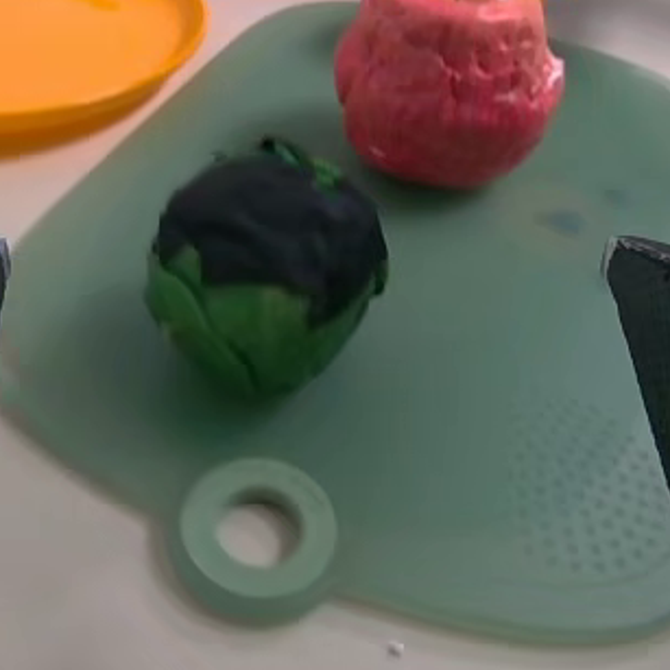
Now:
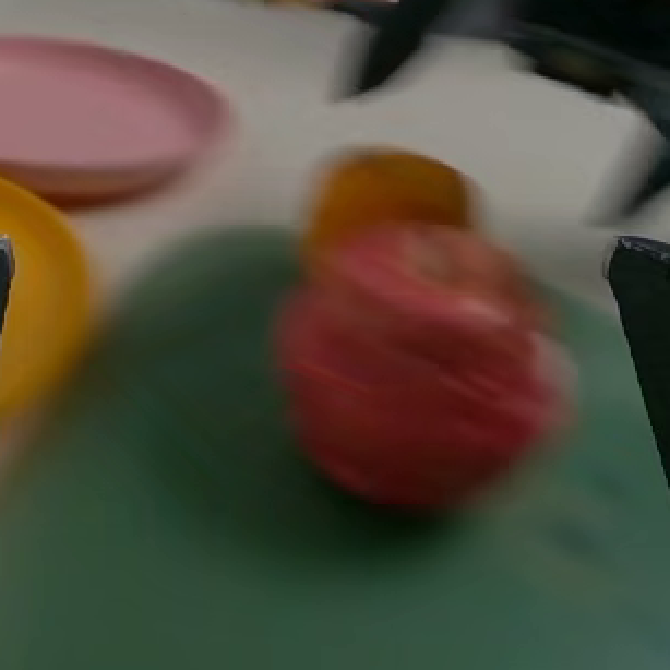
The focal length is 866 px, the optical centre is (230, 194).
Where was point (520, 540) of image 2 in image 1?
[519, 220]
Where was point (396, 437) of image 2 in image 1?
[410, 116]
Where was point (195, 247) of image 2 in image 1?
[304, 14]
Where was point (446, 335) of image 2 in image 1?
[452, 32]
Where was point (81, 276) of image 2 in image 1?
[199, 18]
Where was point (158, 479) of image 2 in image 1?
[236, 154]
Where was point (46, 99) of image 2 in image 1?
out of view
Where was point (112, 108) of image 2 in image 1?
out of view
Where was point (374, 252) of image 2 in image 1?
out of view
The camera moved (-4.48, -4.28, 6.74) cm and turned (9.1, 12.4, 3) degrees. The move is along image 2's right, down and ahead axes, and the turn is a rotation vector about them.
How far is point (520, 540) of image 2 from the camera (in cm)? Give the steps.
Match in image 1: (519, 220)
Lens distortion: small
Without the rotation = (519, 220) rotated by (-9.1, -12.4, -3) degrees = (329, 345)
Parallax in y = 345 - 540 = -195 px
Pixels from centre = 345 - 194 = 151 px
Depth = (focal length * move down - pixels from centre * move ahead) / parallax = (866 * (-4.28) - 151 * 6.74) / (-195) = (-3706.48 - 1017.74) / (-195) = -4724.22 / (-195) = 24.2 cm
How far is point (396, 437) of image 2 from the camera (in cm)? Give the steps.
Match in image 1: (410, 116)
Lens distortion: small
Without the rotation = (410, 116) rotated by (-9.1, -12.4, -3) degrees = (219, 250)
Parallax in y = 250 - 437 = -187 px
Pixels from centre = 250 - 194 = 56 px
Depth = (focal length * move down - pixels from centre * move ahead) / parallax = (866 * (-4.28) - 56 * 6.74) / (-187) = (-3706.48 - 377.44) / (-187) = -4083.92 / (-187) = 21.8 cm
